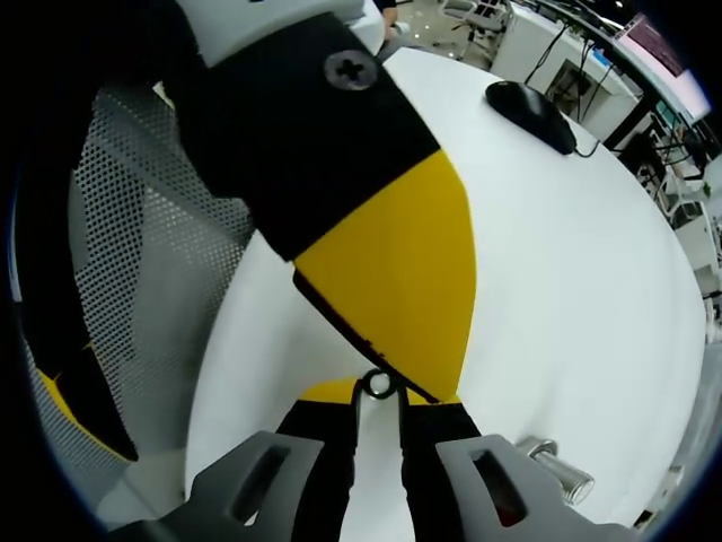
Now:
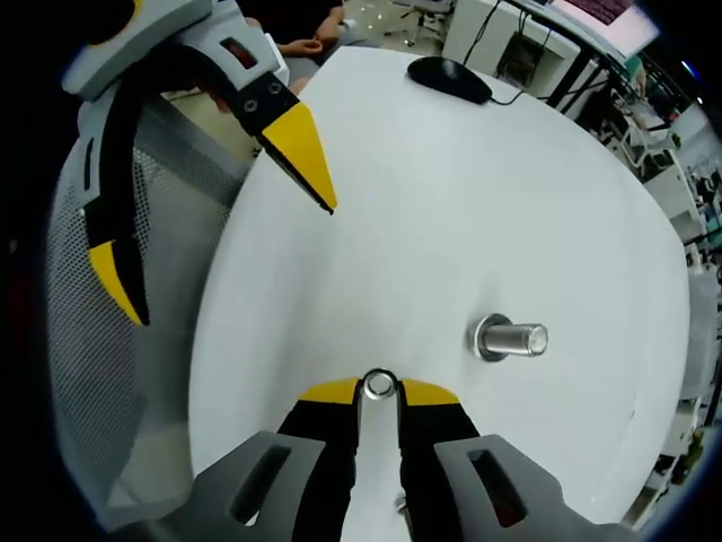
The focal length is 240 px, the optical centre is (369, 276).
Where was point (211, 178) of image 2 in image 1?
[219, 207]
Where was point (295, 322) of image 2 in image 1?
hidden
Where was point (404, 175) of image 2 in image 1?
[481, 247]
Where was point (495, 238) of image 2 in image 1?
[563, 339]
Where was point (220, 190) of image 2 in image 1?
[231, 222]
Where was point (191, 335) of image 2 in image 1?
[191, 397]
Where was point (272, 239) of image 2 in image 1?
[297, 314]
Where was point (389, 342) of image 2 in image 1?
hidden
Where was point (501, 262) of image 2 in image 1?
[561, 367]
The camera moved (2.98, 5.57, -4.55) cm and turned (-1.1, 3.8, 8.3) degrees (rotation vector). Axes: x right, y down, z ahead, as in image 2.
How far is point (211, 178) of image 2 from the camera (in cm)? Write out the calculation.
Match in image 1: (219, 207)
Lens distortion: too large to triangulate
Depth ≈ 17.0 cm
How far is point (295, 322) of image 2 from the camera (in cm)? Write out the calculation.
Match in image 1: hidden, so can't triangulate
Depth ≈ 16.6 cm
